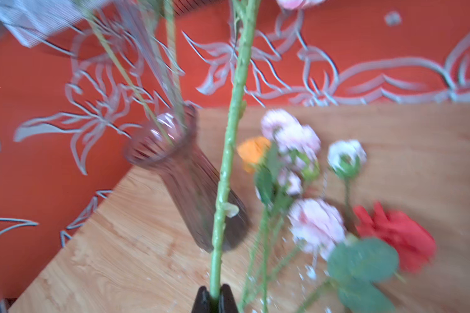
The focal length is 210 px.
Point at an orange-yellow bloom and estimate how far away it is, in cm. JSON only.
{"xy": [253, 148], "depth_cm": 40.6}
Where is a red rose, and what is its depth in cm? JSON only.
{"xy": [390, 226], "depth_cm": 23.6}
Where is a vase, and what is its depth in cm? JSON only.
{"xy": [174, 157], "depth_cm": 22.0}
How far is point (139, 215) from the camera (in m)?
0.507
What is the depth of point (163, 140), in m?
0.280
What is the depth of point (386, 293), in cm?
24.3
